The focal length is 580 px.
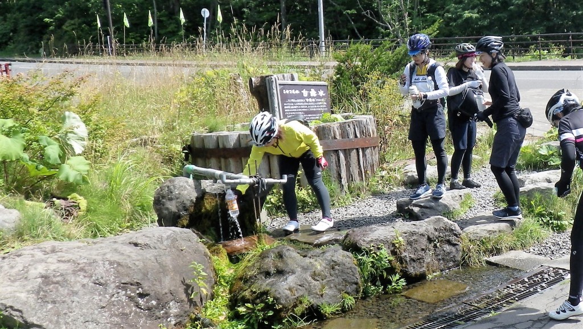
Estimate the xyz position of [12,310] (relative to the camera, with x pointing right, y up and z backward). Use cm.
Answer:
(-165, -87, -346)

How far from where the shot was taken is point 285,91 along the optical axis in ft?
24.9

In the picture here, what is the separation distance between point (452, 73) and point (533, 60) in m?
18.0

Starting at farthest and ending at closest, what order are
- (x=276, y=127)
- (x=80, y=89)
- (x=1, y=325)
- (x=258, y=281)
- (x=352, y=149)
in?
(x=80, y=89) → (x=352, y=149) → (x=276, y=127) → (x=258, y=281) → (x=1, y=325)

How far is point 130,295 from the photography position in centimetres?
388

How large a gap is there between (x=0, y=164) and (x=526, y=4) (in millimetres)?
26887

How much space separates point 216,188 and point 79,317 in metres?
2.23

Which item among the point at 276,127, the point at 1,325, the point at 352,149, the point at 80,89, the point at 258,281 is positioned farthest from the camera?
the point at 80,89

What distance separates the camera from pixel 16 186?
592 centimetres

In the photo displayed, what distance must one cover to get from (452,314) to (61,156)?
4.10 meters

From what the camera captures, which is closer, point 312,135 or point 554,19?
point 312,135

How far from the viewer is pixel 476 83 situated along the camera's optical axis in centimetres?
637

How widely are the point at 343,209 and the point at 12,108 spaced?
3786 mm

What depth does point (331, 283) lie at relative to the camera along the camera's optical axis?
4477 millimetres

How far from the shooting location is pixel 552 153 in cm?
772

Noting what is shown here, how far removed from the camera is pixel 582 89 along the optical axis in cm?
1276

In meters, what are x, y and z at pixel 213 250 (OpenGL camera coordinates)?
(-0.69, -0.76, -5.15)

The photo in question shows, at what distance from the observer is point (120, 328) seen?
12.2 feet

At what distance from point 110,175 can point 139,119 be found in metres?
2.21

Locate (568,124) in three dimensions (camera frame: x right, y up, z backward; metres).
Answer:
(1.93, 0.28, -4.06)

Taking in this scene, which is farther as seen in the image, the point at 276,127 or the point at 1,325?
the point at 276,127

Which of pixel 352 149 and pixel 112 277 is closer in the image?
pixel 112 277

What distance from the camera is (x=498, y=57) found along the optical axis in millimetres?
5473
